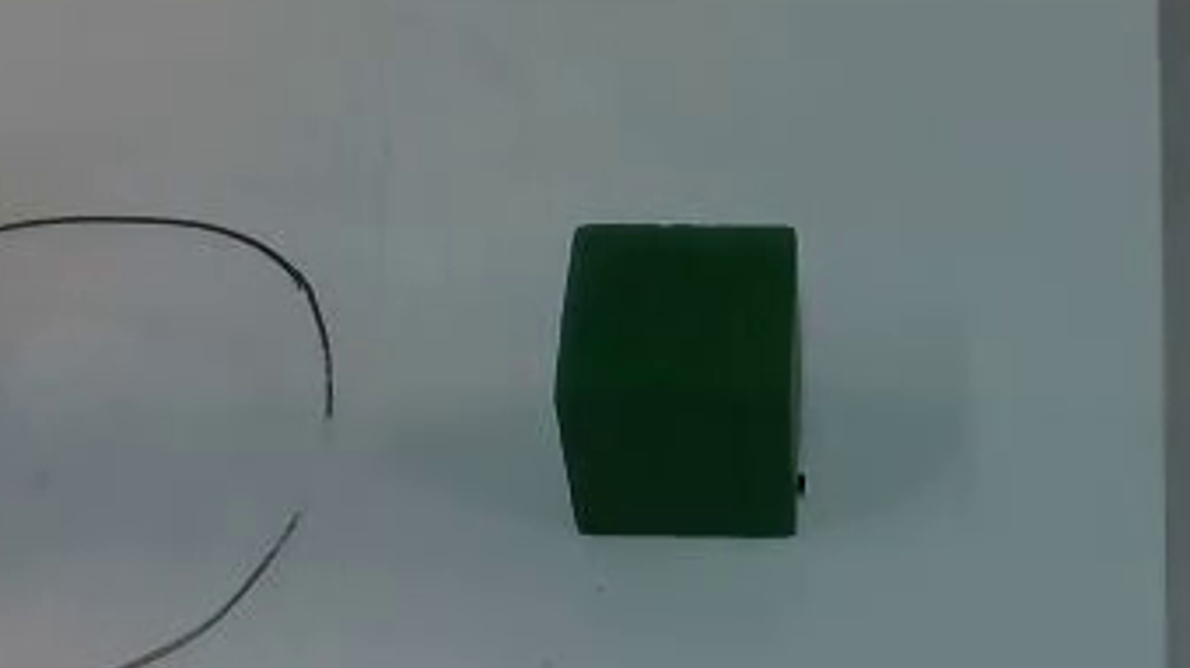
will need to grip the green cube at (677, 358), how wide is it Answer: 1.9in
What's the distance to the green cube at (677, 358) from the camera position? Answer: 17.2in
